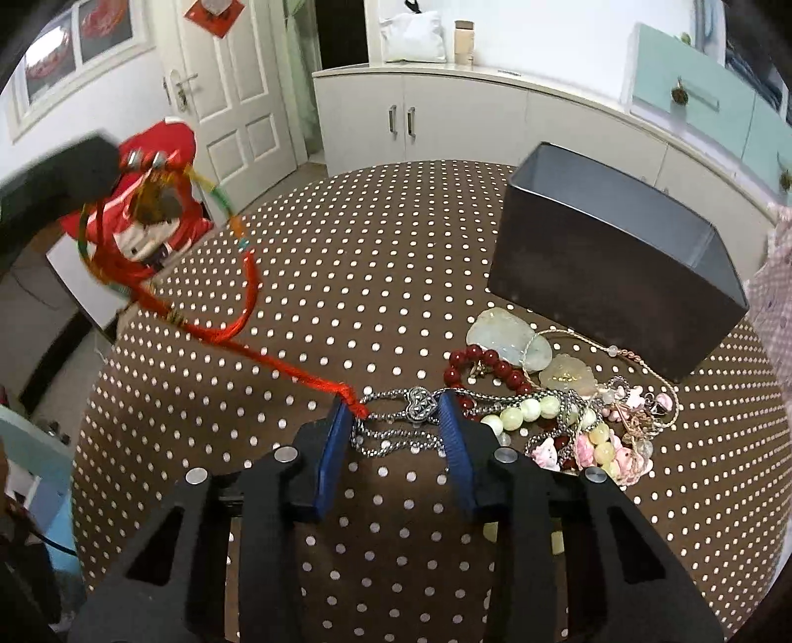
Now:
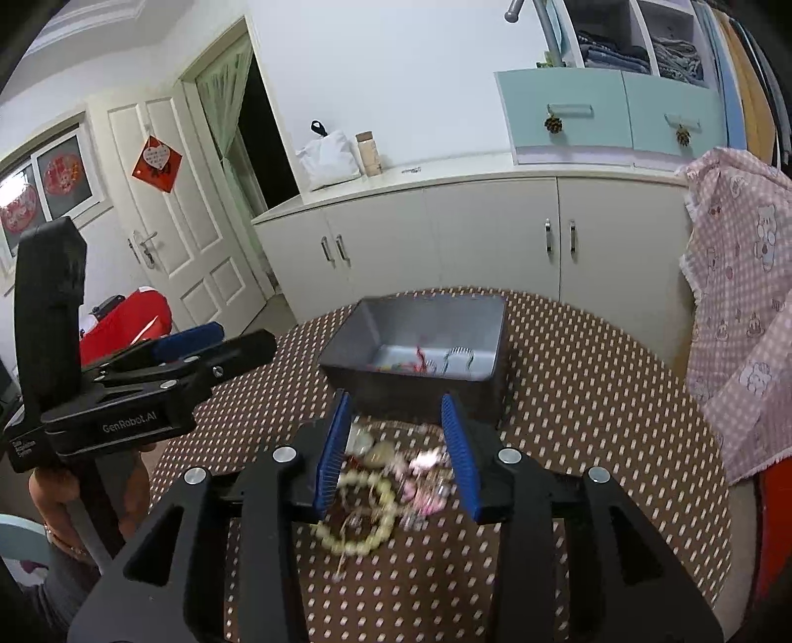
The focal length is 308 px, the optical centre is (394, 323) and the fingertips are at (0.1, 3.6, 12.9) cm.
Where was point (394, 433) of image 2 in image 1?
[575, 347]
